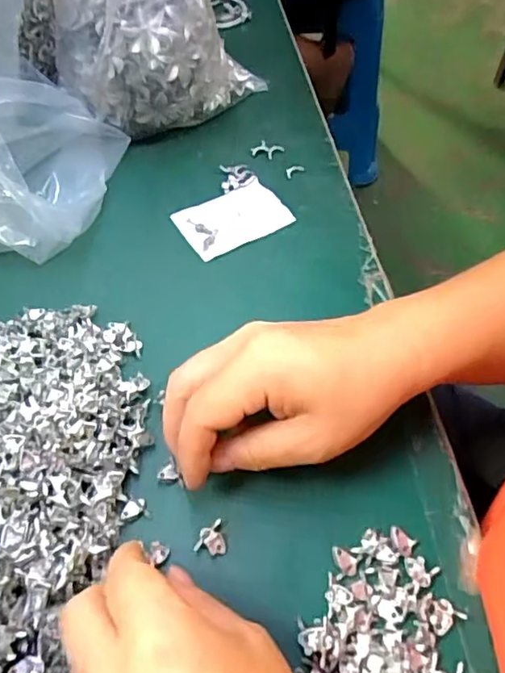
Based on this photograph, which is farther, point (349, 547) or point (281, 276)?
point (281, 276)

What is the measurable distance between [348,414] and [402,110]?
1452mm

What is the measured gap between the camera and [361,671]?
0.859ft

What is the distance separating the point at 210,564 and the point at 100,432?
0.290 feet

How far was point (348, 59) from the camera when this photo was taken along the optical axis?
116.4 cm

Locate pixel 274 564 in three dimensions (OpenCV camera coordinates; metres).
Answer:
(0.010, 0.110, 0.290)

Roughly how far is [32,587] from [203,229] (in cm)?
25.0

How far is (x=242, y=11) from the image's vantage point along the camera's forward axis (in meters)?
0.583

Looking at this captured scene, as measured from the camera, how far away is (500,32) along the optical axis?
186.5cm

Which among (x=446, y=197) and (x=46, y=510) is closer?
(x=46, y=510)

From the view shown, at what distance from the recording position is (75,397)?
0.312m

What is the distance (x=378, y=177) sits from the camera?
4.754ft

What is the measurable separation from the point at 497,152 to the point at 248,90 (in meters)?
1.270

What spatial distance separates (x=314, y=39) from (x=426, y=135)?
0.487 metres

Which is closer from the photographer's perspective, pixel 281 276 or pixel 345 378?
pixel 345 378

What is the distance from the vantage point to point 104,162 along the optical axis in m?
0.420

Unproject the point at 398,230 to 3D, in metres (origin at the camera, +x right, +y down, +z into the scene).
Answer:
(0.375, -0.278, 1.468)

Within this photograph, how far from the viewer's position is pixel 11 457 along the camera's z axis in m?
0.279

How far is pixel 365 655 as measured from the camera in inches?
10.43

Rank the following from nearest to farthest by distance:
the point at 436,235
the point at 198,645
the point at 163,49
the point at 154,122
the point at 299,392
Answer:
the point at 198,645 < the point at 299,392 < the point at 163,49 < the point at 154,122 < the point at 436,235

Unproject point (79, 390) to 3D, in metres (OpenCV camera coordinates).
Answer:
(-0.096, 0.029, 0.316)

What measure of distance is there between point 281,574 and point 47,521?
0.114 meters

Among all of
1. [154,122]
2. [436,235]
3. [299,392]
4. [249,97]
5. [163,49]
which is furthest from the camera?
[436,235]
